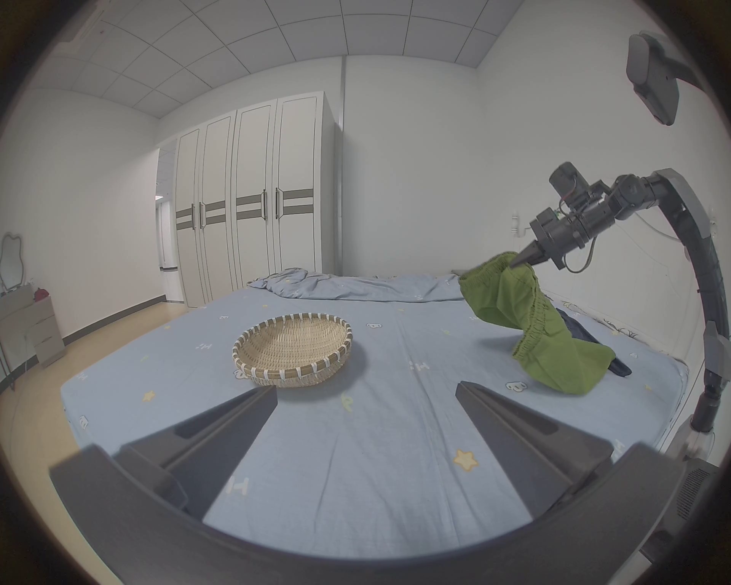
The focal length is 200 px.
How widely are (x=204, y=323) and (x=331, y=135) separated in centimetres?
181.3

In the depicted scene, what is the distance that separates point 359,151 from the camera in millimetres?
1667

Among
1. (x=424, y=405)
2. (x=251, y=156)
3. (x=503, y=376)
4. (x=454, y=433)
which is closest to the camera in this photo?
(x=454, y=433)

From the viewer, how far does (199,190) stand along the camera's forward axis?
1291 millimetres

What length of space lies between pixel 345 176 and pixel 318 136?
21.67 inches

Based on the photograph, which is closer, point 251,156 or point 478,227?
point 251,156

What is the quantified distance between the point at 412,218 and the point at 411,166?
0.521 meters

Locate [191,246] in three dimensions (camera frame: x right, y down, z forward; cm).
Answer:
(-160.7, -41.8, 141.4)

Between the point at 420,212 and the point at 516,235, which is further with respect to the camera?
the point at 420,212

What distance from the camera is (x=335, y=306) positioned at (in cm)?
84.9

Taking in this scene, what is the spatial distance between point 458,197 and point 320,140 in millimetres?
1375

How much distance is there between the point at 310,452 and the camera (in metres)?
0.231

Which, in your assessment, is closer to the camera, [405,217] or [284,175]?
[284,175]

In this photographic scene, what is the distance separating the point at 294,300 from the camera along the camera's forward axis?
0.924 meters

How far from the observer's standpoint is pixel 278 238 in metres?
1.408

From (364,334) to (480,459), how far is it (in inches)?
17.51

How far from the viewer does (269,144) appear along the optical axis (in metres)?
1.213

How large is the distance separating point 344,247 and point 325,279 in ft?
2.794

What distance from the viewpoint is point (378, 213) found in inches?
71.68

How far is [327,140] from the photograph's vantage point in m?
1.395

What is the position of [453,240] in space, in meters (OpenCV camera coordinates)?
(0.877, -0.520, 1.855)

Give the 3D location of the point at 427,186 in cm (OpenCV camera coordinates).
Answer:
(59.2, -102.7, 173.5)

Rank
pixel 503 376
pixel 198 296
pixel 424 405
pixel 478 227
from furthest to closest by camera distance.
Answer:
pixel 478 227 → pixel 198 296 → pixel 503 376 → pixel 424 405
